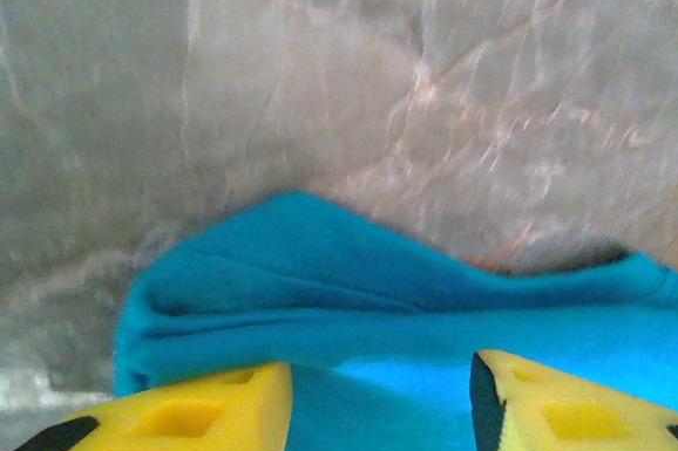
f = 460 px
fingertips to the teal cloth seen at (387,298): 2 cm
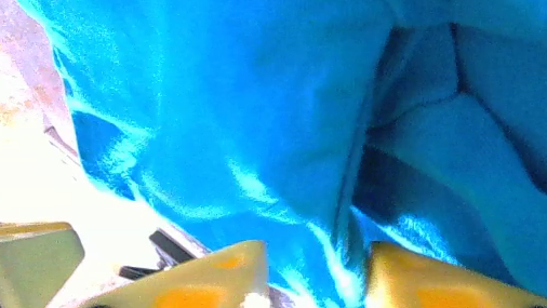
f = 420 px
fingertips to the teal cloth seen at (238,63): 5 cm
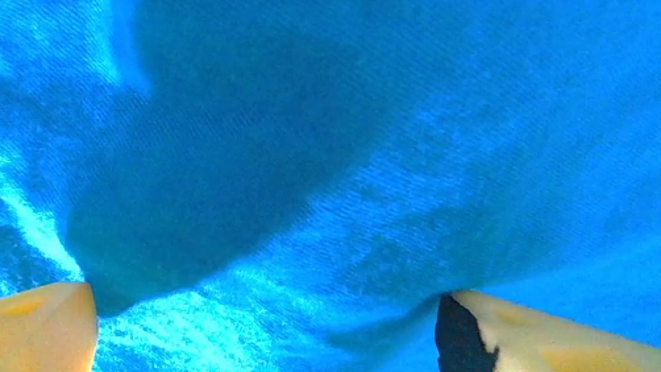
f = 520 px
fingertips to the teal cloth seen at (265,46): 5 cm
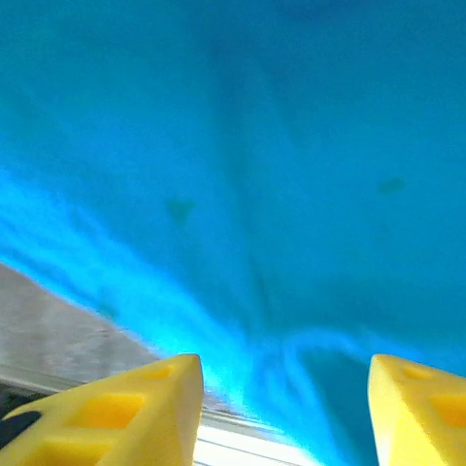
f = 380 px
fingertips to the teal t-shirt seen at (291,165): 14 cm
